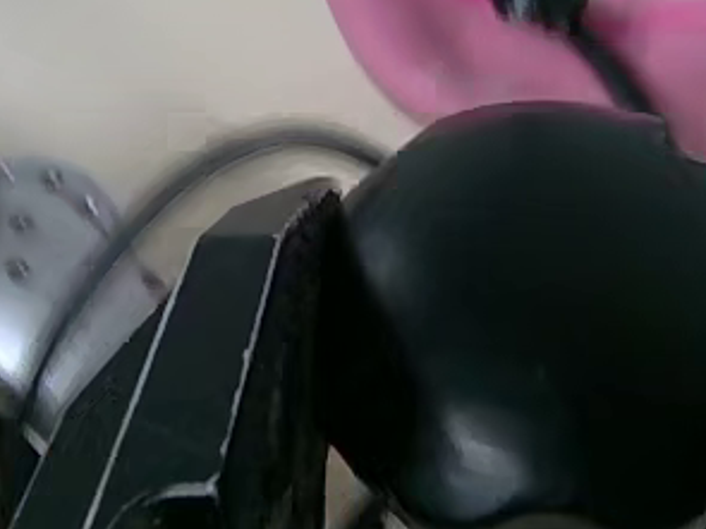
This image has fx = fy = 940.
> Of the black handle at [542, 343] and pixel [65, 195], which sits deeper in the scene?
pixel [65, 195]
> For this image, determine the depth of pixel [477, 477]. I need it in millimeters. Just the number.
73
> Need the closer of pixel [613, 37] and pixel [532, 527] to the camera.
pixel [532, 527]
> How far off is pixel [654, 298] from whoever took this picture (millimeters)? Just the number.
76
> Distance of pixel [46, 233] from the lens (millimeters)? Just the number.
223
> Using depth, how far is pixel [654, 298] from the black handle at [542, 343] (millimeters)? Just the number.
10
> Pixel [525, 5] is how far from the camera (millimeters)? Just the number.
244
